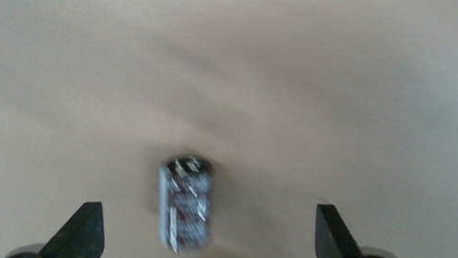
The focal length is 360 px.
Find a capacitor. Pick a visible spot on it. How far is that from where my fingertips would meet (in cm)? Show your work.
Where the fingertips would meet: at (209, 223), depth ≈ 16.4 cm
Capacitor: at (185, 203), depth ≈ 20.4 cm
Ahead = object depth - fingertip depth = 20.4 - 16.4 = 4.0 cm
Right of the fingertips ≈ -1.6 cm
Down from the fingertips ≈ 0.4 cm
Distance = sqrt(ahead^2 + right^2 + down^2) = sqrt(4.0^2 + (-1.6)^2 + 0.4^2) = 4.3 cm
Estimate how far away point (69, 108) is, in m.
0.22
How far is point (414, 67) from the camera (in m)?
0.20
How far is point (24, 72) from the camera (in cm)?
21.4
